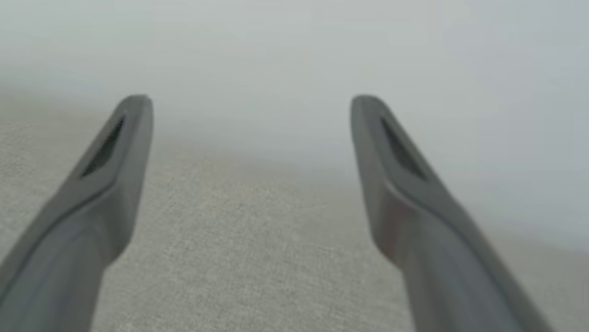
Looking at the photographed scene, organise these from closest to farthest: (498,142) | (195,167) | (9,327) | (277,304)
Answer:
(9,327) < (277,304) < (195,167) < (498,142)

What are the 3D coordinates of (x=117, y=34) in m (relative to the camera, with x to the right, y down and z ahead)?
(-0.225, -0.165, 0.604)

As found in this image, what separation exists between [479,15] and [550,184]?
200 mm

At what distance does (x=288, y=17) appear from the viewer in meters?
0.537

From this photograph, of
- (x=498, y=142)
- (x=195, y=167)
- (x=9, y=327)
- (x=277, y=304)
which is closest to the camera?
(x=9, y=327)

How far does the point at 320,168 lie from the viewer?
2.050ft

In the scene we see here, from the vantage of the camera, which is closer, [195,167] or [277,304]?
[277,304]

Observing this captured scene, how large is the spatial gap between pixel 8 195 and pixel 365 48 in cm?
36.7

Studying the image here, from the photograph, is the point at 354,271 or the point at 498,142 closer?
the point at 354,271

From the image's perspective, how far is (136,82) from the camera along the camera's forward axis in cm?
62.8

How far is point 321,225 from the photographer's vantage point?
1.337ft

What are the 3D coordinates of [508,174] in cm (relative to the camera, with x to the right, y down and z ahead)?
(22.7, 0.7, 57.0)

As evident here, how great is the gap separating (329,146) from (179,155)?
20.5cm

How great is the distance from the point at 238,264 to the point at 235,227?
38mm

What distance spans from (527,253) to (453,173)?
169mm

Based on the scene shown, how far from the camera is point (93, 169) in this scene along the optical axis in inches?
3.38

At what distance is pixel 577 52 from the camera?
1.602 ft

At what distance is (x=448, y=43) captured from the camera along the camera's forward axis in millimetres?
511

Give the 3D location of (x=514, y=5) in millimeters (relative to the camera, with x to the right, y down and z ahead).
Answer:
(208, -152, 478)

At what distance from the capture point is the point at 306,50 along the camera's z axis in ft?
1.809

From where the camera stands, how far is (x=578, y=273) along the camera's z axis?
41.7 cm

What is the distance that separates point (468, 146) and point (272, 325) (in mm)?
337
